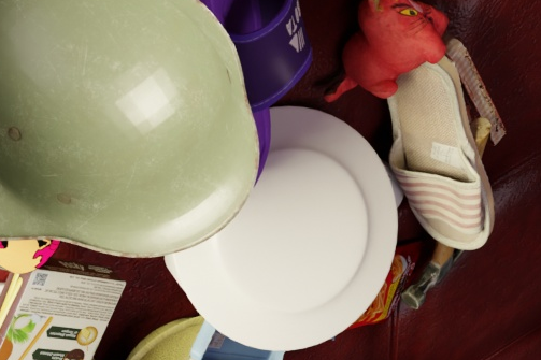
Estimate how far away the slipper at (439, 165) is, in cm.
104.8
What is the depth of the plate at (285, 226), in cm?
96.8
